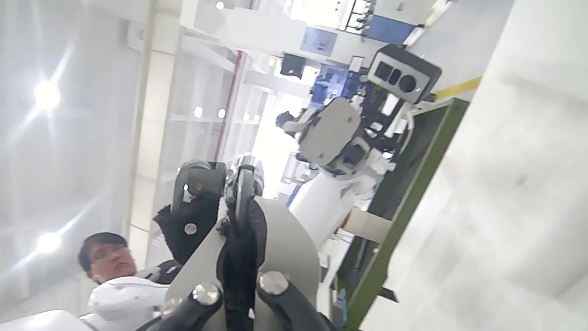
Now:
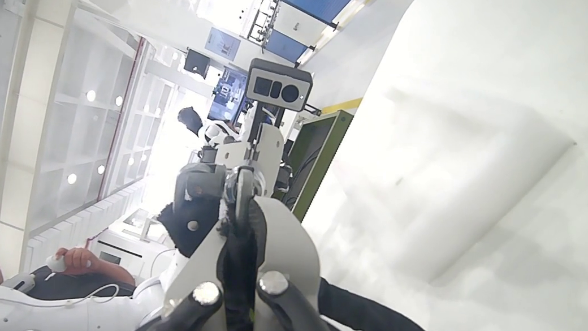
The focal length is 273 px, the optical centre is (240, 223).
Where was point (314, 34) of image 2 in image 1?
[422, 11]
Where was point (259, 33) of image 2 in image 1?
[358, 21]
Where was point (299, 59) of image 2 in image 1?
[406, 41]
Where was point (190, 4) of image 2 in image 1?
[284, 8]
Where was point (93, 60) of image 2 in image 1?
[199, 79]
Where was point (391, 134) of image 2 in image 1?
[512, 125]
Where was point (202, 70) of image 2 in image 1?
[298, 71]
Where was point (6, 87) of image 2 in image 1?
[132, 114]
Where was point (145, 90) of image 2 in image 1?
[244, 99]
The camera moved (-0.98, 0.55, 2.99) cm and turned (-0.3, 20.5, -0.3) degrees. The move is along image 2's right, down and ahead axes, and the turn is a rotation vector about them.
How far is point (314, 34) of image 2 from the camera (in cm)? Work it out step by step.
In image 1: (422, 11)
Lens distortion: too large to triangulate
Depth by eye ≈ 434.8 cm
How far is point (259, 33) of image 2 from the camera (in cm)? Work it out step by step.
In image 1: (358, 21)
Lens distortion: too large to triangulate
Depth by eye ≈ 468.8 cm
